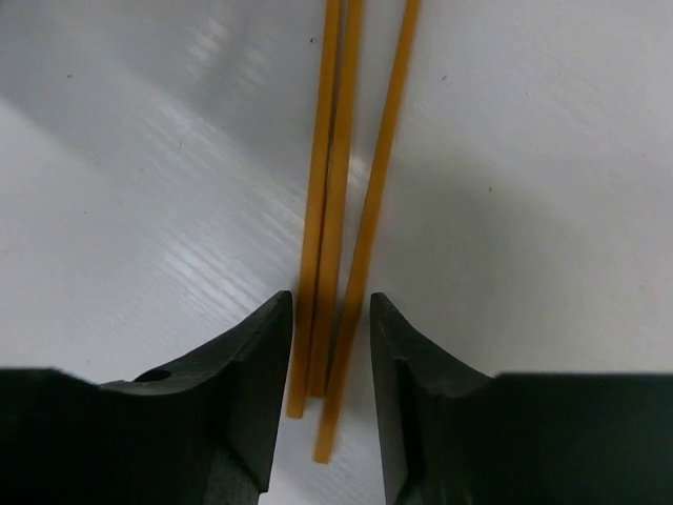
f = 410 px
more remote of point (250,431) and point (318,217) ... Point (318,217)
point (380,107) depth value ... 0.140 meters
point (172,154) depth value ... 0.149 meters
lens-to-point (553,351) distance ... 0.147 meters
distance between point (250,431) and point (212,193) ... 0.090 meters
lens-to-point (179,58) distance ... 0.144 meters
